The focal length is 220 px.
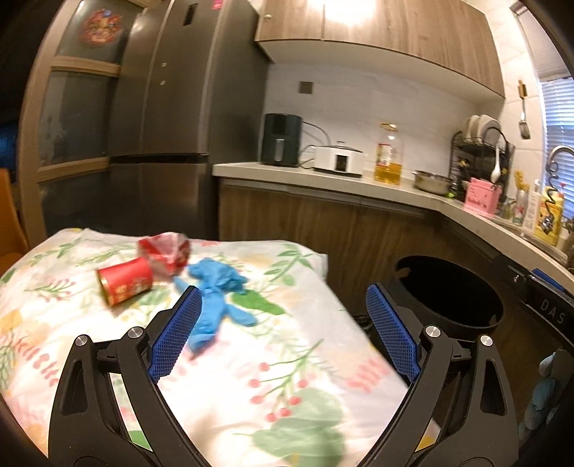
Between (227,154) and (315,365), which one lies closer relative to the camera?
(315,365)

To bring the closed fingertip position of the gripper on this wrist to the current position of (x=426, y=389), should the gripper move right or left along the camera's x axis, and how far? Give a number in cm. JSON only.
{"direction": "right", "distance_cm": 4.2}

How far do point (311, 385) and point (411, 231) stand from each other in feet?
2.647

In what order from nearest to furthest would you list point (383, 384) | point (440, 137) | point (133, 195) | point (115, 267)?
point (383, 384)
point (115, 267)
point (133, 195)
point (440, 137)

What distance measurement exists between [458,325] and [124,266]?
445mm

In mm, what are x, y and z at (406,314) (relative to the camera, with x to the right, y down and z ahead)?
(52, 36, 78)

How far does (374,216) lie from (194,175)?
737mm

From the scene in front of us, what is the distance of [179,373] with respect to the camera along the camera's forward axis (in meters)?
0.173

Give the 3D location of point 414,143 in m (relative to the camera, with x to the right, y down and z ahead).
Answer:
(0.839, -0.550, 1.150)

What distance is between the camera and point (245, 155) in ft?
3.890

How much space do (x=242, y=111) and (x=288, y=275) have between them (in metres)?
0.970

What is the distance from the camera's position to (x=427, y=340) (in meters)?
0.061

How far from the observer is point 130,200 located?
0.933m

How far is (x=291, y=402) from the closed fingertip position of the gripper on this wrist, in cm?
14.0

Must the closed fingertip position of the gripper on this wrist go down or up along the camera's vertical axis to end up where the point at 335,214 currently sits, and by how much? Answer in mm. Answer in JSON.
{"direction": "up", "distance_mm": 94}

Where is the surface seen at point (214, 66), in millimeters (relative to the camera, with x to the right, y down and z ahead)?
(-285, -657, 675)

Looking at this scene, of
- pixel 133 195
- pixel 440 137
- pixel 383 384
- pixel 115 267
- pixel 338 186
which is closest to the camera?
pixel 383 384

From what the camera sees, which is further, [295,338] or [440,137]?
[440,137]

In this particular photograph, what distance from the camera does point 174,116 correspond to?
0.745m

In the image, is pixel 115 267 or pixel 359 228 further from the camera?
pixel 359 228

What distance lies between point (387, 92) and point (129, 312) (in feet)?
5.182

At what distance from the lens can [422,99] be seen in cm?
104.0

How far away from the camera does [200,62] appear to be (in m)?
0.650

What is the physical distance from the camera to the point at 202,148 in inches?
31.23

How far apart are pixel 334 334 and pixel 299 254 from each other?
262mm

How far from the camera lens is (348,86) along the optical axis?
44.96 inches

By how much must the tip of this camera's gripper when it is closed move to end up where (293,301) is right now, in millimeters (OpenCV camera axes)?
(15, 82, 208)
